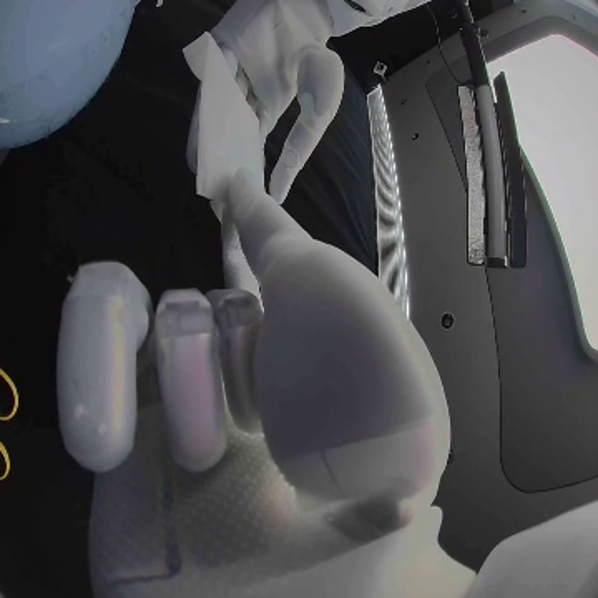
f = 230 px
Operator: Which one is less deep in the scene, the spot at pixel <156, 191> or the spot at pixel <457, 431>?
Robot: the spot at pixel <156, 191>
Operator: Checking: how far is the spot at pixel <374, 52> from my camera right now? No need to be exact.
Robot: 73 in
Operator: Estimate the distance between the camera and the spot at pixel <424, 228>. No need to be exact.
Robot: 57 in
